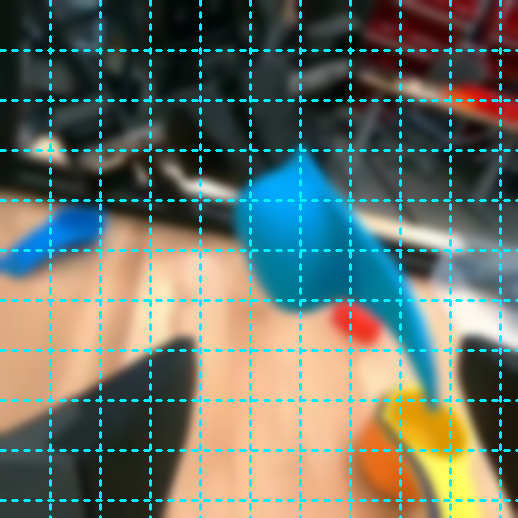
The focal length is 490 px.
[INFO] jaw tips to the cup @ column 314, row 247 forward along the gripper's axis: 7.7 centimeters.
